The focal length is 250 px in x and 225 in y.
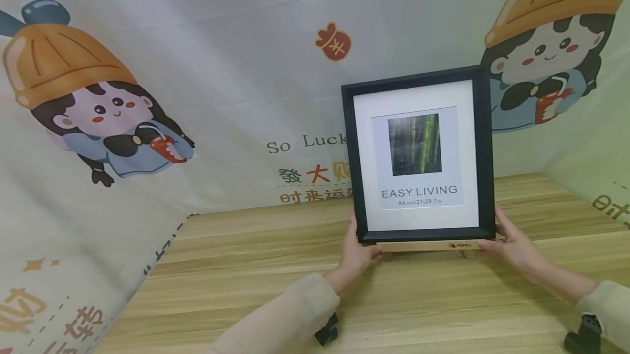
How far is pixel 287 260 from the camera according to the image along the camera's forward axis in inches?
22.14

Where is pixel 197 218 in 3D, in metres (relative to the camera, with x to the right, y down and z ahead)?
(-0.368, 0.141, 0.747)

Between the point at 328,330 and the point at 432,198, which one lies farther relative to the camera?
the point at 432,198

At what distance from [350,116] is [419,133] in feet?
0.421

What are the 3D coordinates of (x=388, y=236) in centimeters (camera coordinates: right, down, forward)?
(12.5, 12.7, 48.3)

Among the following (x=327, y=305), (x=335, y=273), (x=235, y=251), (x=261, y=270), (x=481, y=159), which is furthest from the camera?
(x=235, y=251)

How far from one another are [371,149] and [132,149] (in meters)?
0.521

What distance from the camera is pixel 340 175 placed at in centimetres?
64.4

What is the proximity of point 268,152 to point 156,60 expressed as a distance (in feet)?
0.901

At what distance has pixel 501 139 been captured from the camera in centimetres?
68.7

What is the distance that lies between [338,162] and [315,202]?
7.14 inches

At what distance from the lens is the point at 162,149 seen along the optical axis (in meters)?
0.607

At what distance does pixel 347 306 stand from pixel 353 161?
286 mm

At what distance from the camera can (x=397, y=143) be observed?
46.6 cm

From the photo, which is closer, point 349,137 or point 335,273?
point 335,273

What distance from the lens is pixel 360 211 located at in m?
0.491

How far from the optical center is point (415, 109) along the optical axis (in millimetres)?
453

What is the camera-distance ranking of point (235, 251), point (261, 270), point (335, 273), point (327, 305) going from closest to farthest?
point (327, 305), point (335, 273), point (261, 270), point (235, 251)

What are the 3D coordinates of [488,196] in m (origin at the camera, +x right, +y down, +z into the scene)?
(0.288, 0.040, 0.442)

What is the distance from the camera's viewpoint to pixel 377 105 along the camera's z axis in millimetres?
464

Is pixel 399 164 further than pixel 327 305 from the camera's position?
Yes

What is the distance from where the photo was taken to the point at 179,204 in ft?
2.332

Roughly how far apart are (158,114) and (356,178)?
1.458ft
